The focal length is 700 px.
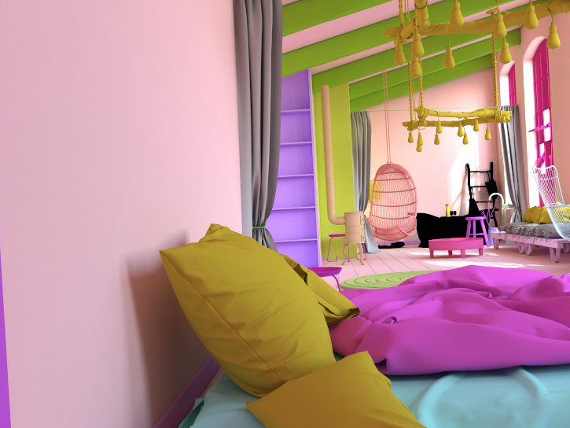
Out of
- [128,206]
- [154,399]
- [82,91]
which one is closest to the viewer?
[82,91]

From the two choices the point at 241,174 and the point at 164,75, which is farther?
the point at 241,174

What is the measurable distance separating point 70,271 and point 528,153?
1243 cm

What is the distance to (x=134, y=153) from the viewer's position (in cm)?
249

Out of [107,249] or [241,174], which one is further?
[241,174]

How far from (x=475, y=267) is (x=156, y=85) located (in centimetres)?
207

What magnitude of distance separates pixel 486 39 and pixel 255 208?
9.16m

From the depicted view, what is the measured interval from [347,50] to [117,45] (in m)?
7.24

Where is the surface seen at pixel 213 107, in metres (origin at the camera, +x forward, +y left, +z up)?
(4.35, 0.44, 0.66)

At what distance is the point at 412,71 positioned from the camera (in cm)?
579

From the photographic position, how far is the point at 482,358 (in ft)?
8.12

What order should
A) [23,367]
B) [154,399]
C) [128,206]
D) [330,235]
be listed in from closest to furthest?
[23,367], [128,206], [154,399], [330,235]

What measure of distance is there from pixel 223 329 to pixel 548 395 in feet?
3.61

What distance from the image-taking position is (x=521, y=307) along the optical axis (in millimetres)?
3001

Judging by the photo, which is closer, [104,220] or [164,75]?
[104,220]

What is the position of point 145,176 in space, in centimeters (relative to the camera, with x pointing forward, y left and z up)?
(263, 52, 14)

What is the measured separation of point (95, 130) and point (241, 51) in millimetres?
3681

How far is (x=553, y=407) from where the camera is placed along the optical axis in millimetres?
2215

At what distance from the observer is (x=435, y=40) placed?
11.2 metres

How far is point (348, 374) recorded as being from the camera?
2.17 meters

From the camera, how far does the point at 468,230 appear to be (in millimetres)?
13397

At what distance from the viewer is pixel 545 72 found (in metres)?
12.4

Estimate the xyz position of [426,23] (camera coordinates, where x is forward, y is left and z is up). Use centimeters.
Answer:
(581, -118, 159)
